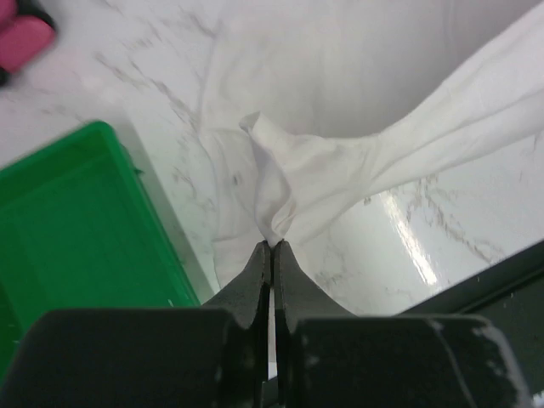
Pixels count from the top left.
Please determine how far apart the spot at [7, 110] and the spot at [116, 286] are. Answer in cm. Reply in plain English.
Answer: Roughly 27.7 cm in a straight line.
How far does the spot at [329, 128] lie from the point of view of this shot (cm)? Reply in plain English.
Answer: 42.0 cm from the camera.
How far away from the viewer does the spot at [454, 303] sit (cm)? Reply in plain English.
Answer: About 40.3 cm from the camera.
If I'm looking through this camera, how far away is the spot at [274, 85] (cm)? Reply in plain English.
Answer: I'd say 42.5 cm.
how far the spot at [329, 128] from the spot at [274, 85]
Answer in cm. Reply in plain English.
Answer: My estimate is 9.0 cm.
